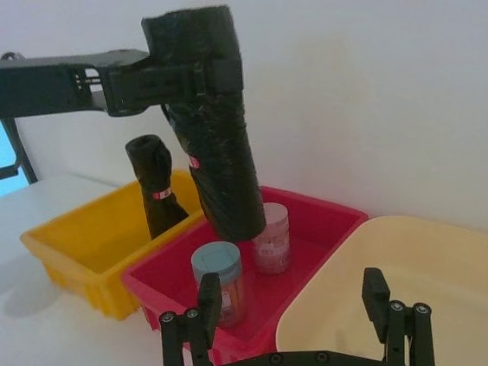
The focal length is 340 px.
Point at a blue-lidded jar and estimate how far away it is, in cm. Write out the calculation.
Location: (218, 257)
Opposite edges: (212, 242), (229, 325)
Size in pixels = √((229 − 212)² + (325 − 242)²) = 85 px
True size ≈ 9.0 cm
Depth = focal length × true size / size in pixels = 340 × 9.0 / 85 = 36.0 cm
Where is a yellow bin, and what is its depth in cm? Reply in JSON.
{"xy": [85, 247], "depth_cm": 49.2}
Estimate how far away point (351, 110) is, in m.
0.395
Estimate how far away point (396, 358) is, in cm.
12.7
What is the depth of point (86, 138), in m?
0.695
